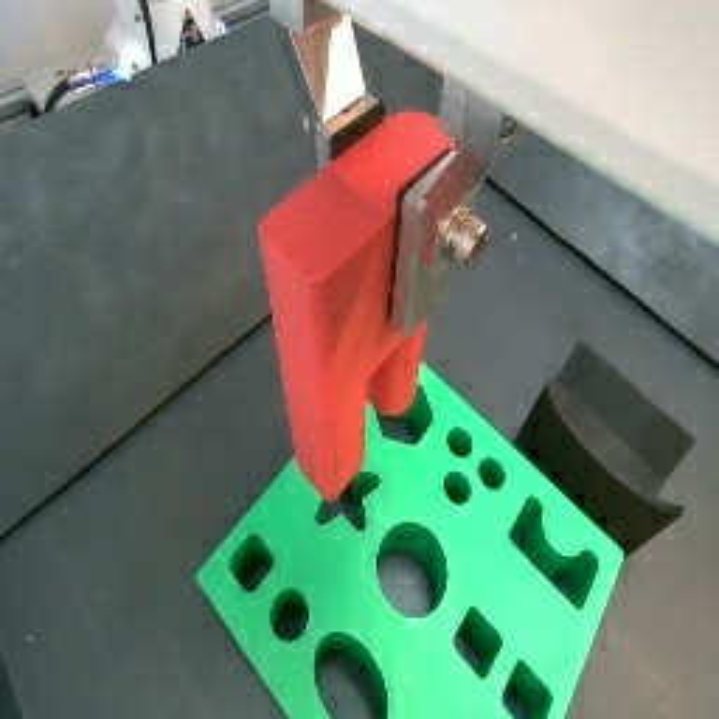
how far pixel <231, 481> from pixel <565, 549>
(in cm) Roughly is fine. 28
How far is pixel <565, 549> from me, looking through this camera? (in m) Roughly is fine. 0.33
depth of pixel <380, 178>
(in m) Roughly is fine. 0.12
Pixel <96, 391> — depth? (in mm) 388
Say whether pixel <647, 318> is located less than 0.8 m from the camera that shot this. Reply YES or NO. YES.
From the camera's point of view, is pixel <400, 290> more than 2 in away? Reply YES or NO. YES.
